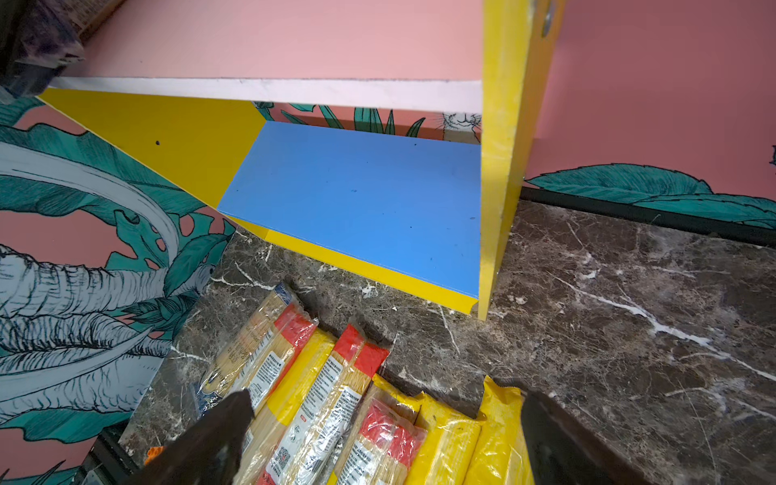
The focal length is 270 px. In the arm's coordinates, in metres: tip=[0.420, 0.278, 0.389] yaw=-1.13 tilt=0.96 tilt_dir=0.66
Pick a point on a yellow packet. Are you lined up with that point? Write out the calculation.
Yellow packet: at (499, 463)
Going straight down, the gripper lands at: (458, 396)
Gap right in the image ≈ 0.045 m
Gap up in the image ≈ -0.072 m
Image right, in the arm's axes = (cos(yaw), sin(yaw)) = (cos(-1.13), sin(-1.13)) = (0.427, -0.904)
Image up, in the arm's axes = (-sin(yaw), cos(yaw)) = (0.904, 0.427)
Move = gap right * image right + gap up * image up = 0.045 * (0.427, -0.904) + (-0.072) * (0.904, 0.427) = (-0.046, -0.071) m
Goal = tip + move = (0.420, 0.278) + (-0.046, -0.071) = (0.374, 0.207) m
Length of the move = sqrt((-0.046)^2 + (-0.071)^2) = 0.085 m
Lined up (within 0.02 m)? 0.085 >= 0.02, so no
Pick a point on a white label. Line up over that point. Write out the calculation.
White label: at (270, 369)
Going straight down, the gripper lands at: (458, 396)
Gap right in the image ≈ -0.307 m
Gap up in the image ≈ 0.036 m
Image right, in the arm's axes = (cos(yaw), sin(yaw)) = (cos(-1.13), sin(-1.13)) = (0.427, -0.904)
Image up, in the arm's axes = (-sin(yaw), cos(yaw)) = (0.904, 0.427)
Move = gap right * image right + gap up * image up = -0.307 * (0.427, -0.904) + 0.036 * (0.904, 0.427) = (-0.099, 0.293) m
Goal = tip + move = (0.420, 0.278) + (-0.099, 0.293) = (0.321, 0.571) m
Length of the move = sqrt((-0.099)^2 + 0.293^2) = 0.309 m
Lined up before moving (within 0.02 m)? 0.309 >= 0.02, so no
